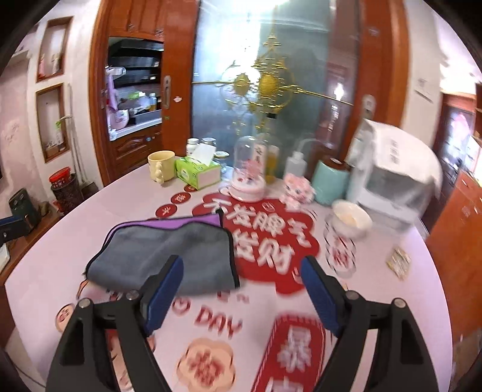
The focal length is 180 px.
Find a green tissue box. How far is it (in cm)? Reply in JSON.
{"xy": [199, 176], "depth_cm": 52.8}
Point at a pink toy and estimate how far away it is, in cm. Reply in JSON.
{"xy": [298, 189], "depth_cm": 49.4}
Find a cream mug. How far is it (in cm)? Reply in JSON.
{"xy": [161, 161], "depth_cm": 52.1}
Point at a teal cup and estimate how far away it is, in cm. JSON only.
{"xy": [328, 181], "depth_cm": 49.6}
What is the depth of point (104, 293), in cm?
24.0
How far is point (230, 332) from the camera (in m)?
0.23
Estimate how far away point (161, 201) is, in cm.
48.7
